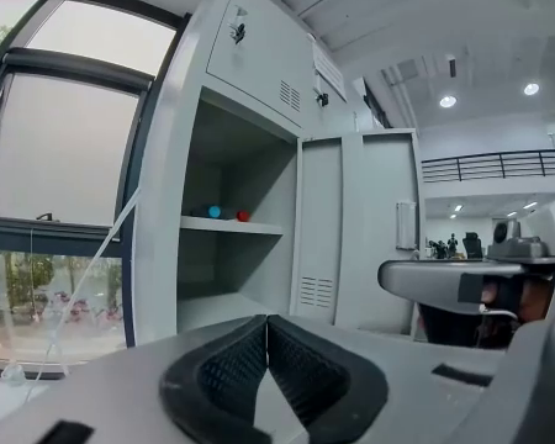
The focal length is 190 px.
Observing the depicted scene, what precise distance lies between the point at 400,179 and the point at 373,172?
57mm

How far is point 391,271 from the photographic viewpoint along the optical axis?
12.5 cm

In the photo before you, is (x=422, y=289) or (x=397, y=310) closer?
(x=422, y=289)

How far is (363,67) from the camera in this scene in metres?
1.328

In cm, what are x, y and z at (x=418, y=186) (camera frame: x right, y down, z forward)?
(27.7, -6.9, 31.9)

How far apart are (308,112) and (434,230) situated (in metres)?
6.443

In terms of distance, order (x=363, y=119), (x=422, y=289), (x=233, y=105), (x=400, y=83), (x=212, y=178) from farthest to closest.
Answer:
1. (x=400, y=83)
2. (x=363, y=119)
3. (x=212, y=178)
4. (x=233, y=105)
5. (x=422, y=289)

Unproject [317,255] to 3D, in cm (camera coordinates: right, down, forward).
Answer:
(8.7, 7.3, 39.5)

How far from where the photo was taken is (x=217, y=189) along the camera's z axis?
699 mm

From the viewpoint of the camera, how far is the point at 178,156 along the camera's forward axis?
0.226m

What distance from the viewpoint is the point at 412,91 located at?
156.18 inches

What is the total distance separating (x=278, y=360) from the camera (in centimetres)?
9.0

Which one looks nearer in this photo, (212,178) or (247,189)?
(247,189)

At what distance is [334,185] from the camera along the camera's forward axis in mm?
392

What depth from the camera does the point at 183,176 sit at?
0.231 m

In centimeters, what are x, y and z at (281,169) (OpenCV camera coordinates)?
(1.2, -13.7, 47.9)

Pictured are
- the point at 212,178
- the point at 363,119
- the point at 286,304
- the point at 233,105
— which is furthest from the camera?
the point at 363,119

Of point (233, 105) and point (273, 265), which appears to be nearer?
point (233, 105)

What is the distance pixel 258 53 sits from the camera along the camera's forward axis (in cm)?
33.2

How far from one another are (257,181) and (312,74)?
37.8cm

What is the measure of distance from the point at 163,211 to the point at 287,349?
0.214m

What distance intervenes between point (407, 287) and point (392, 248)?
0.850ft

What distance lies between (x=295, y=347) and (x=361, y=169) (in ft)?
1.212
